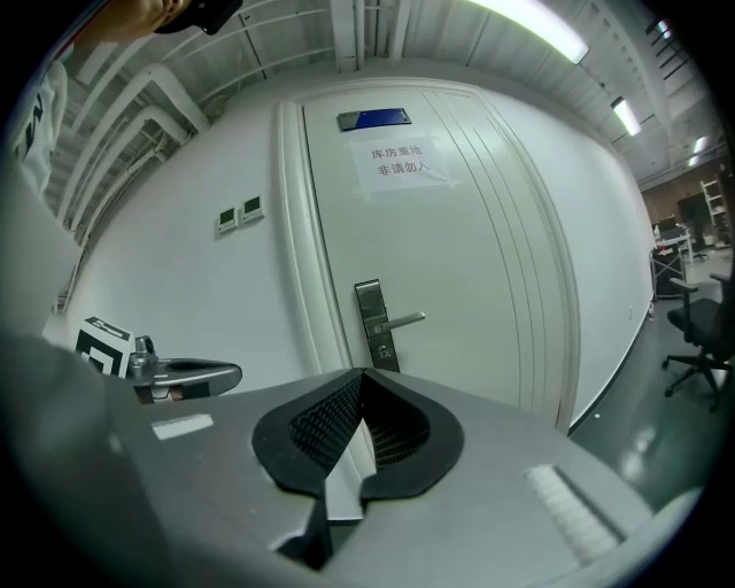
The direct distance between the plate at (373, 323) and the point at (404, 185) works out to 437 mm.
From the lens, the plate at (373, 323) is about 465 mm away.
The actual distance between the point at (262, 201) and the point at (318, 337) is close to 477 mm.
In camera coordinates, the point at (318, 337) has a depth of 457 mm.
